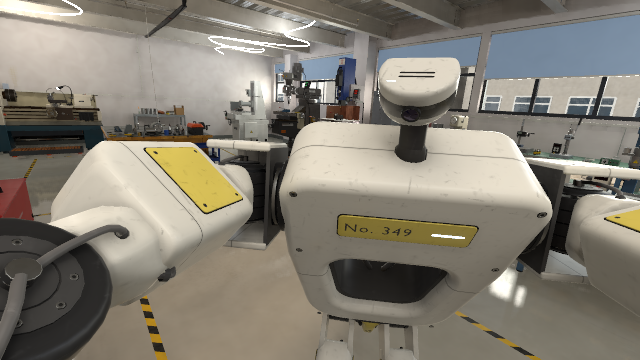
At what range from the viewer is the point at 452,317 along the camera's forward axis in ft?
6.732

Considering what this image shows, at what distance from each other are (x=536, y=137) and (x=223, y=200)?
233.31 inches

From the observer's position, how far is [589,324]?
2055 mm

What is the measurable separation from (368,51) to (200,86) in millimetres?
5916

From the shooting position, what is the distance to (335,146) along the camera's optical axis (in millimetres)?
461

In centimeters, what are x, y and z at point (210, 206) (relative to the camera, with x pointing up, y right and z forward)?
(-3.1, -12.7, 33.2)

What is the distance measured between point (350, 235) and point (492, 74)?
6073 millimetres

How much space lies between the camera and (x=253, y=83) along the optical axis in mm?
9539

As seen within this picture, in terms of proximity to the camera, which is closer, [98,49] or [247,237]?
[247,237]

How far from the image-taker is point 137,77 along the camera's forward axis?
859.0 centimetres

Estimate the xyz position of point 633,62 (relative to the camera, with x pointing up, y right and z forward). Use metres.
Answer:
(1.611, 4.297, 3.917)

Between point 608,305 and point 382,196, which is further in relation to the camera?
point 608,305

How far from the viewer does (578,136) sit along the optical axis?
4433 mm

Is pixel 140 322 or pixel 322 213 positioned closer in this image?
pixel 322 213

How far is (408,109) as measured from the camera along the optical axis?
0.354 metres

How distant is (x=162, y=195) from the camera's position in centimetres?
28.8

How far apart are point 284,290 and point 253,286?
0.830 ft

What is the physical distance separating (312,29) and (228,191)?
790.2 centimetres

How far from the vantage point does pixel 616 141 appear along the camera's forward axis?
4121mm

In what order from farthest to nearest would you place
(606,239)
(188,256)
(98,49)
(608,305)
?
(98,49) → (608,305) → (606,239) → (188,256)

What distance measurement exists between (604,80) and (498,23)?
187.9cm

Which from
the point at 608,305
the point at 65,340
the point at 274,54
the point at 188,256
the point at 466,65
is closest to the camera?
the point at 65,340

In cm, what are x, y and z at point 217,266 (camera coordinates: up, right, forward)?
(-76.3, -90.5, 252.2)
